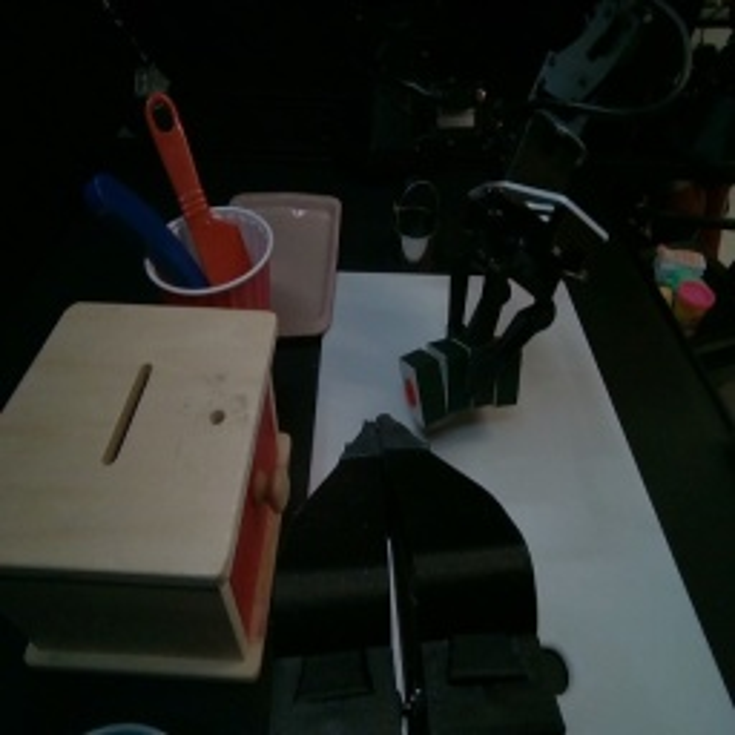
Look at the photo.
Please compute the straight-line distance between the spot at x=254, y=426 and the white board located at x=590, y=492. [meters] Close to 0.262 metres.
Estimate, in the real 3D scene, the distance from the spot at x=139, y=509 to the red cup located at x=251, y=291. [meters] I get 0.154 metres.
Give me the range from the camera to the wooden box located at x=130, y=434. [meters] Roughly 0.239 metres.
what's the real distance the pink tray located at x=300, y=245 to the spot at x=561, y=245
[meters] Straight line: 0.332 metres.
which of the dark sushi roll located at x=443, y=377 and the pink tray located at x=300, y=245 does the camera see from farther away My answer is the pink tray.
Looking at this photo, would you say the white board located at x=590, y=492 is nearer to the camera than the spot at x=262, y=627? no
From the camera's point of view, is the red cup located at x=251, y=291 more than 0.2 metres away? yes
